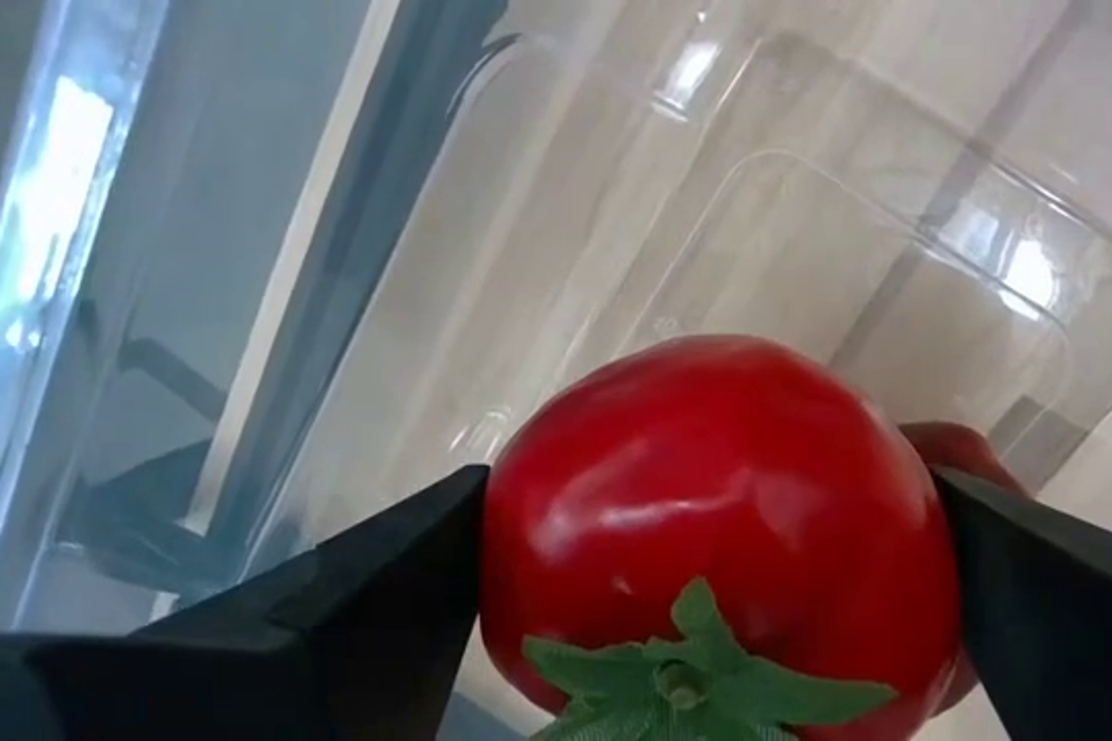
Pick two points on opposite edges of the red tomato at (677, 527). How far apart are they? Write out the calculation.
True span ≈ 6.3 cm
Edge pixels: (487, 506), (952, 558)
Span in the image = √((952 − 487)² + (558 − 506)²) = 468 px
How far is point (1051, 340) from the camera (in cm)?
18.1
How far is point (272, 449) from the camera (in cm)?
24.7
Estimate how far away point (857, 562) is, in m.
0.08
